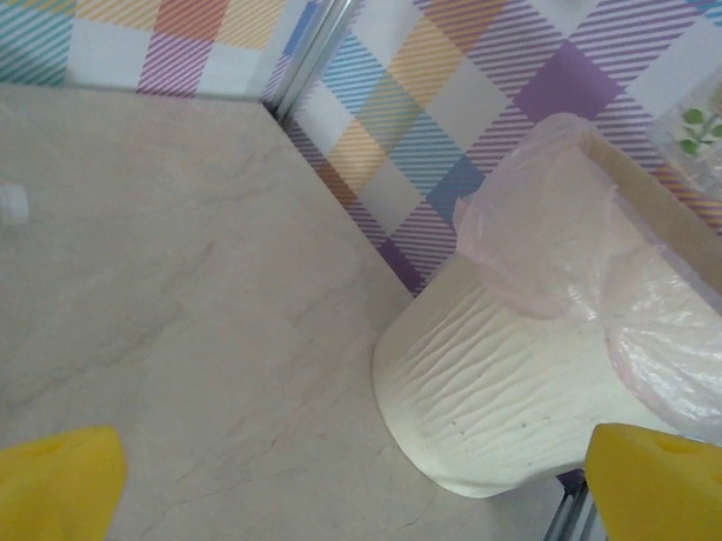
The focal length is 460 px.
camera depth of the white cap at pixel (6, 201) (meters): 0.344
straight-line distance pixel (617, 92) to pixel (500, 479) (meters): 0.428
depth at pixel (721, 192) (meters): 0.479
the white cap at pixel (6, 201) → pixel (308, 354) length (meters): 0.288
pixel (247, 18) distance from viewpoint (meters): 0.616
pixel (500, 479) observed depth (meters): 0.427
